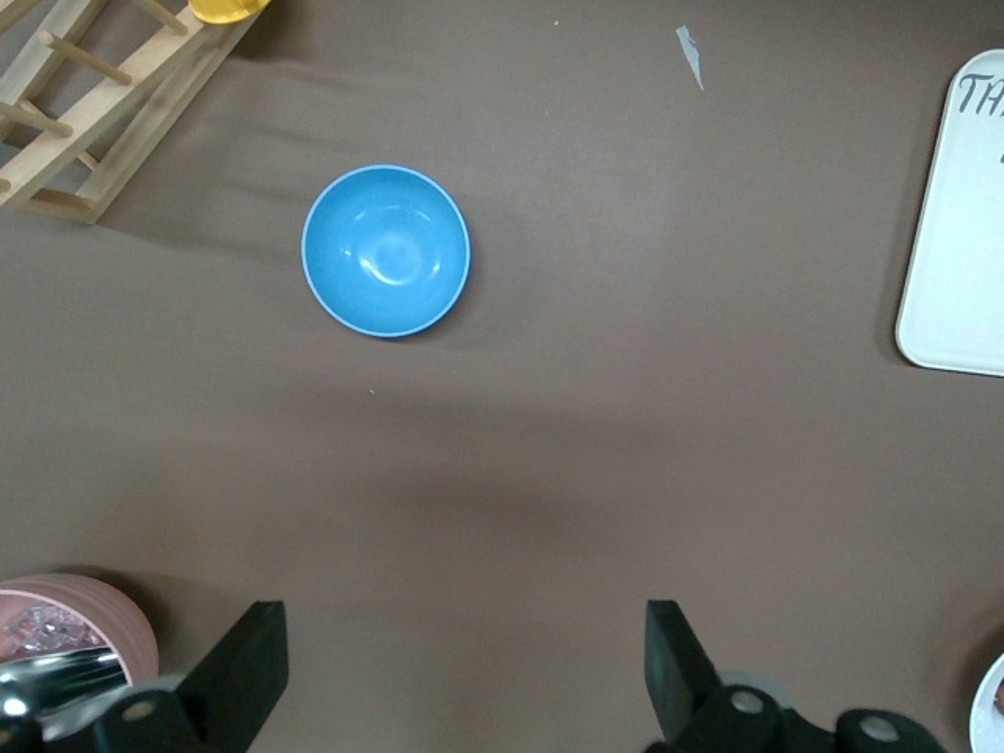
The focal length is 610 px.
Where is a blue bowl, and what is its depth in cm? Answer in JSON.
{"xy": [385, 234], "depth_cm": 51.8}
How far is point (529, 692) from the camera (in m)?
0.601
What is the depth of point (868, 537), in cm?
57.3
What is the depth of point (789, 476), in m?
0.563
